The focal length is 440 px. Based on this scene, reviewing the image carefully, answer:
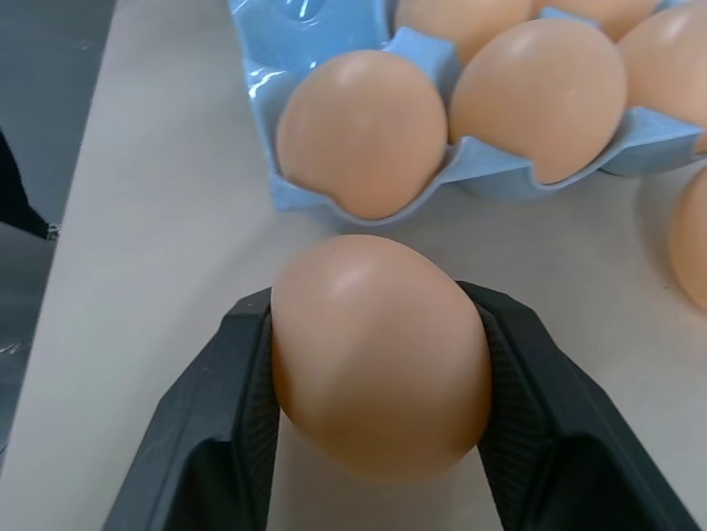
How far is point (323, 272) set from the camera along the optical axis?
0.077 metres

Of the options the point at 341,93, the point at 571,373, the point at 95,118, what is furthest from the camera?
the point at 95,118

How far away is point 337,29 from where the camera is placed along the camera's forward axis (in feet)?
0.471

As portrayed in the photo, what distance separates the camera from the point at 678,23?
110mm

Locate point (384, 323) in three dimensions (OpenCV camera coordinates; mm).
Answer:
(6, 9, 69)

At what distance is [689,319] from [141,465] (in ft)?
0.414

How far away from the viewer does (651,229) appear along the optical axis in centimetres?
12.3

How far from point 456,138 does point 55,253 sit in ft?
0.384

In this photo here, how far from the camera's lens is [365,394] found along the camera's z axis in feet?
0.222

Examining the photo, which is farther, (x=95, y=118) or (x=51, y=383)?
(x=95, y=118)

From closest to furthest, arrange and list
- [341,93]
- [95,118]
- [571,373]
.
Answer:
1. [571,373]
2. [341,93]
3. [95,118]

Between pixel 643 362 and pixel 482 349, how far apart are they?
0.191ft

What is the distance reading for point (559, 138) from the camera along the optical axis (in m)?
0.103

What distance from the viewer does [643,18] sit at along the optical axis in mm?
132

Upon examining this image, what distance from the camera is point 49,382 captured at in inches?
4.08

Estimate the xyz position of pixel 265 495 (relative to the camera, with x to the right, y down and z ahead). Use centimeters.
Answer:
(-1.4, 3.9, 7.3)

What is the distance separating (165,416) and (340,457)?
0.091 feet

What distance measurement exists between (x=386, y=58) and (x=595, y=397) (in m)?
0.082

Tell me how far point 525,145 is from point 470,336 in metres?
0.057

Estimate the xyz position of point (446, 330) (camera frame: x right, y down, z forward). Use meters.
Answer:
(0.016, 0.011, 0.070)

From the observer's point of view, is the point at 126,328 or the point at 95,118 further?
the point at 95,118

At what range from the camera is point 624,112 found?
0.362 feet

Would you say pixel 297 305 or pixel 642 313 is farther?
pixel 642 313
